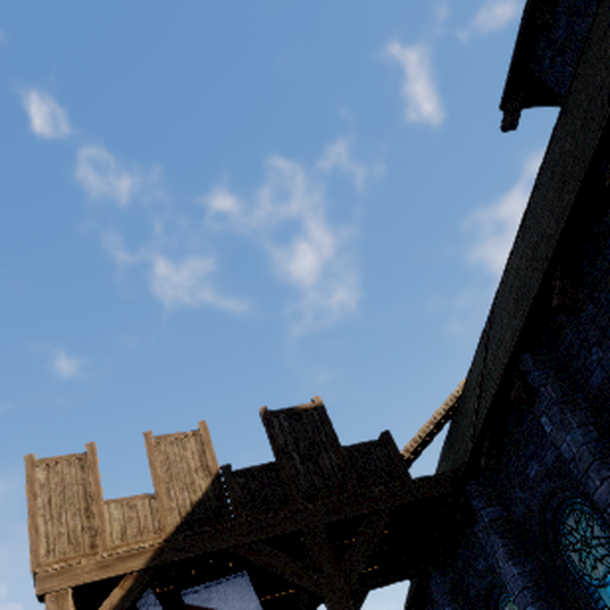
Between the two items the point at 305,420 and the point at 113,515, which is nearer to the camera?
the point at 113,515

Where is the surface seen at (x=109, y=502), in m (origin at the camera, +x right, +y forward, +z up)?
(-3.09, 9.78, -3.19)

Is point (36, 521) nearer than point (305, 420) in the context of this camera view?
Yes

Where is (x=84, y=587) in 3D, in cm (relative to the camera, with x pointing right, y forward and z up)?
(-320, 868, -412)

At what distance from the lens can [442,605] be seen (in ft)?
38.0

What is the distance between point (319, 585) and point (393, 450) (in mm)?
2833

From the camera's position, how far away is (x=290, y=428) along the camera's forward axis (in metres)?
11.1

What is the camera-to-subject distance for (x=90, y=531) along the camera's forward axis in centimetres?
937

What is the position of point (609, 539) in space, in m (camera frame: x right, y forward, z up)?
(3.89, 7.48, -3.02)

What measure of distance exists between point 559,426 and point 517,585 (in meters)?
2.99

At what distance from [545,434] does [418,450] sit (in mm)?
5289

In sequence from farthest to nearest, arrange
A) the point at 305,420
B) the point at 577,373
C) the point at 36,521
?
the point at 305,420 > the point at 36,521 > the point at 577,373

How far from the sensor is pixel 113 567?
8.84 meters

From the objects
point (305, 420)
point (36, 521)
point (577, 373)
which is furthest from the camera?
point (305, 420)

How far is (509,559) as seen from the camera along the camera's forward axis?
9.03 m

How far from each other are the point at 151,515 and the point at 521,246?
7.31 meters

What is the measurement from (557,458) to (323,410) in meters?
4.39

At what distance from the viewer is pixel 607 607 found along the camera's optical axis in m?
7.58

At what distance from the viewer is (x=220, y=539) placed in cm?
926

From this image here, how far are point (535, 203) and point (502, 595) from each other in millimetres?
6610

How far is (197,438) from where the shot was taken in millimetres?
10844

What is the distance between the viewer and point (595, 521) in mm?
7714
